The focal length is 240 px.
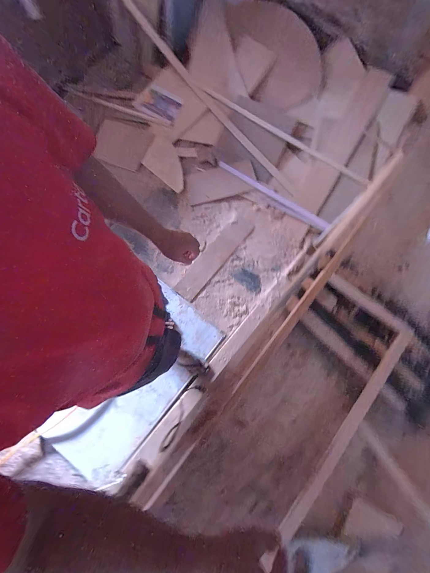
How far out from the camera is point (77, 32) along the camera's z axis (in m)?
1.489

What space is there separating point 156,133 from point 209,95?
0.417 metres

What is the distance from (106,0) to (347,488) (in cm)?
253.1

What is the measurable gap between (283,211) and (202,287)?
2.221 feet

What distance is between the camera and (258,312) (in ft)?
4.499

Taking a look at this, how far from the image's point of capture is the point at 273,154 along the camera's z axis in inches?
60.61

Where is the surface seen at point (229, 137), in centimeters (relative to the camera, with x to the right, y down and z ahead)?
(9.5, -97.6, 157.6)

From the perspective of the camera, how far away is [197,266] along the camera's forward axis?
1463mm

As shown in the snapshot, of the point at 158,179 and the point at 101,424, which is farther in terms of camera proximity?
the point at 158,179

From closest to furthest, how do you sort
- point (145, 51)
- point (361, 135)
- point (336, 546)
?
1. point (336, 546)
2. point (361, 135)
3. point (145, 51)

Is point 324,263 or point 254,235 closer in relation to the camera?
point 324,263

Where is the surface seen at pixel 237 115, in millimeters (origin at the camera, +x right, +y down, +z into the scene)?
(144, -1096, 1539)

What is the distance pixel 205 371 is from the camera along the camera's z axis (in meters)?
1.269

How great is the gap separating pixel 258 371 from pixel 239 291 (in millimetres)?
841

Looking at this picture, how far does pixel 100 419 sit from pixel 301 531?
1.039 metres

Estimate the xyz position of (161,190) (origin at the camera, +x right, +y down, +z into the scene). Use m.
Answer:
(-0.343, -0.613, 1.536)

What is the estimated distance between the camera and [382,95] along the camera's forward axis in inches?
49.65

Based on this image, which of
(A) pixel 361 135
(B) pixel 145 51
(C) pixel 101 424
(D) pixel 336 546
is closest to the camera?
(D) pixel 336 546

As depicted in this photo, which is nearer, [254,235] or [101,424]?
[101,424]

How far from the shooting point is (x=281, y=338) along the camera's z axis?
0.603 meters

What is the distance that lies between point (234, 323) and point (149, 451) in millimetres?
733

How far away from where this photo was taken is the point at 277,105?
61.92 inches

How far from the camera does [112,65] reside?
5.228ft
